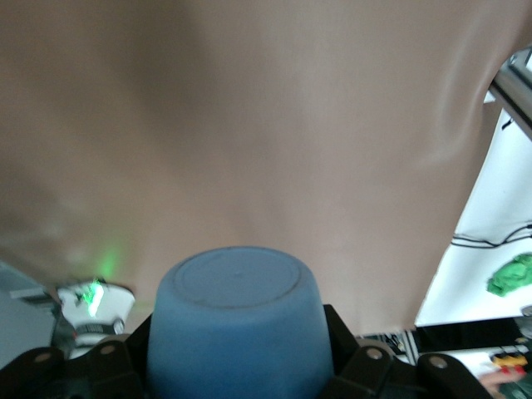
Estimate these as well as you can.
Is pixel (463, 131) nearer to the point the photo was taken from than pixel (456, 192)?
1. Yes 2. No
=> 1
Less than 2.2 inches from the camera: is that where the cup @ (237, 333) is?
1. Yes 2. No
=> 2
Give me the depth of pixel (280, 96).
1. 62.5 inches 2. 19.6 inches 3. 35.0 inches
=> 2
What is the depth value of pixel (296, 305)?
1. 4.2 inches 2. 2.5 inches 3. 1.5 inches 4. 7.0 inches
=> 1
